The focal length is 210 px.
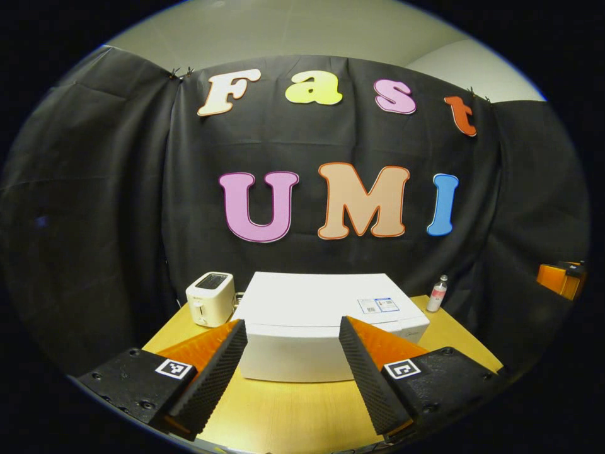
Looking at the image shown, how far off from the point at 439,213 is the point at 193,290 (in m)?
0.959

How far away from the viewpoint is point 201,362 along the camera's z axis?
72 millimetres

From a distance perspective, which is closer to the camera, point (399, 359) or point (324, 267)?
point (399, 359)

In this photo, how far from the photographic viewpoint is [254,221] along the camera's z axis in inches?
29.37

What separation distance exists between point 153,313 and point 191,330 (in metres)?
0.301

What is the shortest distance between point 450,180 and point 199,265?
114.2cm

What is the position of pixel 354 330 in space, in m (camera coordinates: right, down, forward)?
(0.037, 0.082, 0.120)

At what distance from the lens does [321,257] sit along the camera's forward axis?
0.723 m

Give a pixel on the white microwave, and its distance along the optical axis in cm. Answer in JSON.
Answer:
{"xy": [322, 328], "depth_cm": 30.8}

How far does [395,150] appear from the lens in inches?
25.86

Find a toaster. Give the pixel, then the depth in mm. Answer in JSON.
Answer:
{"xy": [210, 297], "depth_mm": 541}

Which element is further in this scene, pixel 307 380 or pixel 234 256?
pixel 234 256

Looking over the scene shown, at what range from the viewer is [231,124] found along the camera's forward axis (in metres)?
0.709

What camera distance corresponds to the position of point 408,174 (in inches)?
26.26

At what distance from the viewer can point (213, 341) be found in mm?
98

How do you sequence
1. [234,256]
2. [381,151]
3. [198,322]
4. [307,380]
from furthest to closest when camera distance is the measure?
[234,256] > [381,151] > [198,322] > [307,380]

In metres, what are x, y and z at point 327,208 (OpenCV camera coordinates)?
(0.087, -0.074, 0.698)

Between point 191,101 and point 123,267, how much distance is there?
0.907 metres

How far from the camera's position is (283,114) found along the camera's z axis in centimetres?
68.0
